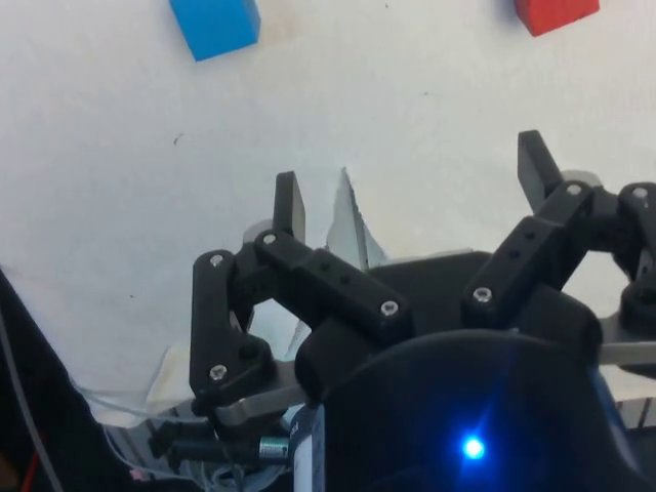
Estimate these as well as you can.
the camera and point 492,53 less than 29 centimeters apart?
nope
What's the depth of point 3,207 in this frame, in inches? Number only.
24.0
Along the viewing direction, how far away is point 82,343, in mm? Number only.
743
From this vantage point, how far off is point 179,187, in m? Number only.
0.602
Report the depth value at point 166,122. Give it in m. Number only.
0.557
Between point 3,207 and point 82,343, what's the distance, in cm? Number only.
20.2
